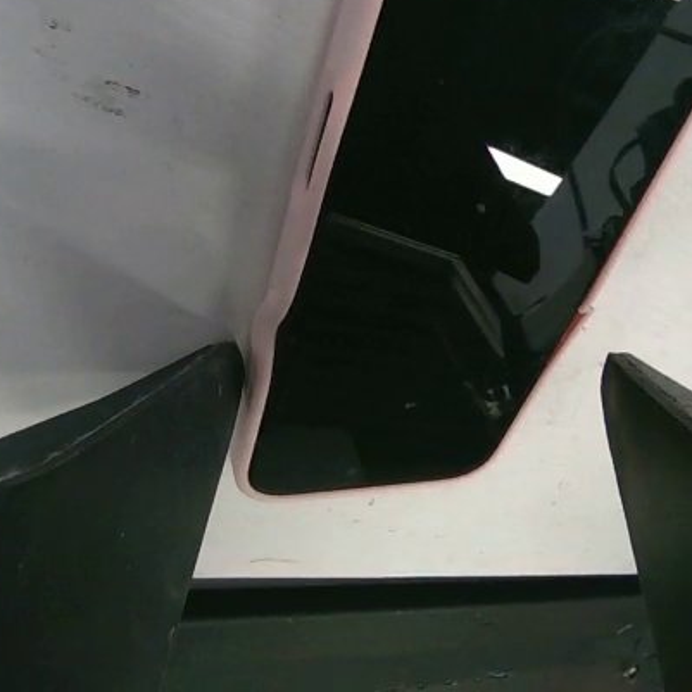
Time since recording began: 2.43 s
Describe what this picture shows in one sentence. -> A glossy black-screened device that looks like a phone, with a pink edge or case, lies on a pale surface between two dark gripper fingers.
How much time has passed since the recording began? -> 2.43 seconds
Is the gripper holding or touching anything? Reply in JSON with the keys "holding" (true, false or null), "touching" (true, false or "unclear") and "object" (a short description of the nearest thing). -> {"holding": false, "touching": "unclear", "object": "phone-like device with a pink edge, close to the left finger"}
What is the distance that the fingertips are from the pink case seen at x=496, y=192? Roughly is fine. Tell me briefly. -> Estimated at 41mm.
